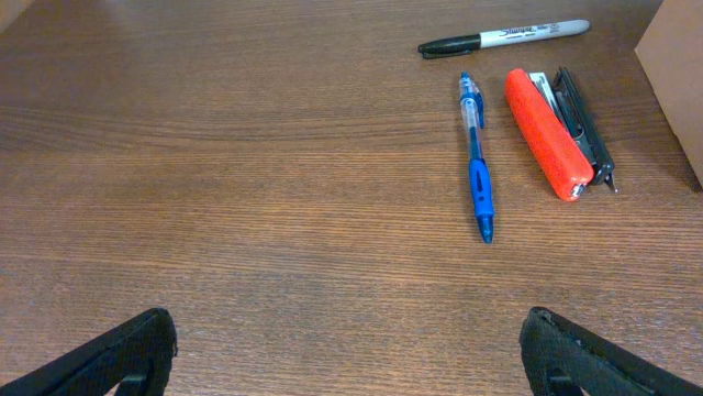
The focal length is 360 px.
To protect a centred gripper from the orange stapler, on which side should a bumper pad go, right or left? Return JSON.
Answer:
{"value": "right"}
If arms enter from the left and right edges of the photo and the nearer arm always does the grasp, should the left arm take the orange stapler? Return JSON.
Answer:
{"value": "no"}
